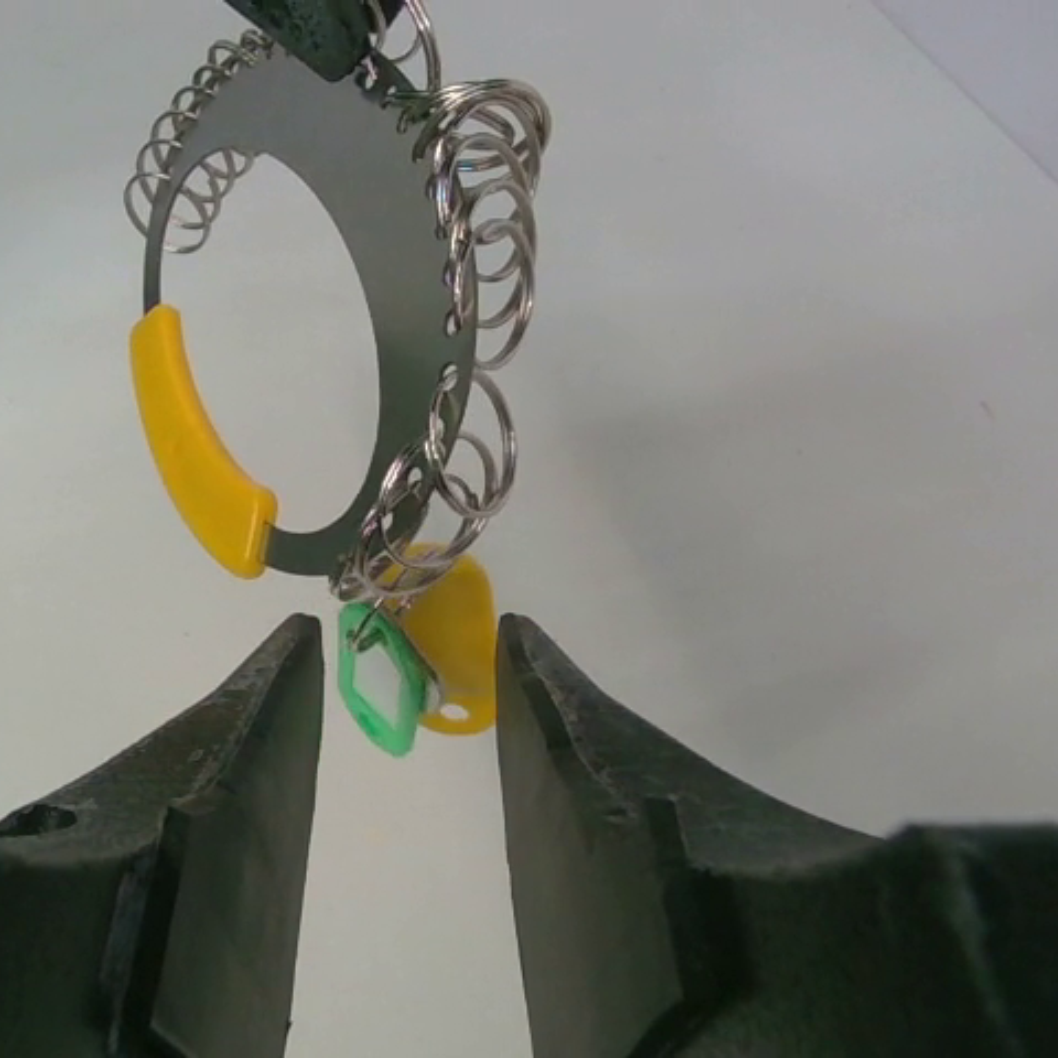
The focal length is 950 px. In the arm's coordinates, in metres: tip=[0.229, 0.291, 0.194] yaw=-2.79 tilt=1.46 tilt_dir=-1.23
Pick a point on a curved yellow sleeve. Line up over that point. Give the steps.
Curved yellow sleeve: at (225, 501)
Going straight down, the gripper lands at: (400, 665)
Offset right in the image: about -0.033 m
Offset up in the image: about 0.032 m
Image right, in the arm's axes = (cos(yaw), sin(yaw)) = (cos(-2.79), sin(-2.79)) = (-0.939, -0.344)
Image up, in the arm's axes = (-sin(yaw), cos(yaw)) = (0.344, -0.939)
Move = offset right * image right + offset up * image up = -0.033 * (-0.939, -0.344) + 0.032 * (0.344, -0.939) = (0.042, -0.019) m
Target = tip + move = (0.229, 0.291) + (0.042, -0.019) = (0.271, 0.272) m
Length of the move = sqrt(0.042^2 + (-0.019)^2) = 0.046 m
Lined up before the move (within 0.02 m)? 0.046 >= 0.02, so no
